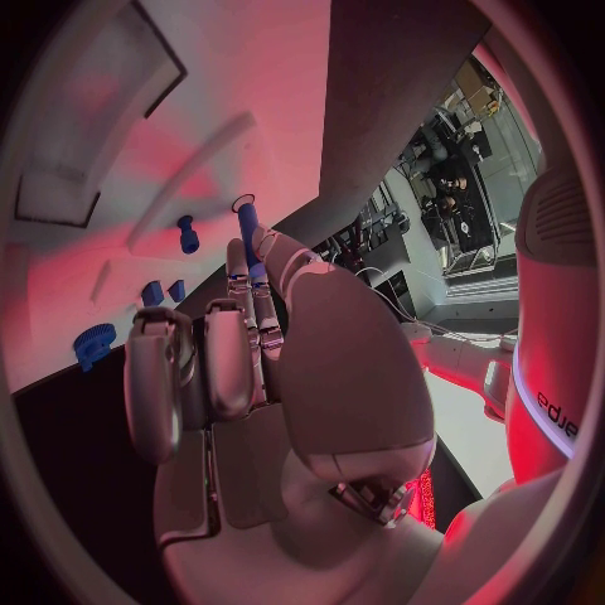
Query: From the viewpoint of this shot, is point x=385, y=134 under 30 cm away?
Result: Yes
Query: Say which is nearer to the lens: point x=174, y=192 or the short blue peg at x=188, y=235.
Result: Point x=174, y=192
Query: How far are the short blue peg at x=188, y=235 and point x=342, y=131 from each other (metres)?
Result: 0.148 m
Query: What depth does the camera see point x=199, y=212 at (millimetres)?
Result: 107 mm
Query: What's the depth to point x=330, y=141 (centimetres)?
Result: 13.0 cm
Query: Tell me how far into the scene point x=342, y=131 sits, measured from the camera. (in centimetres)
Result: 12.3 cm
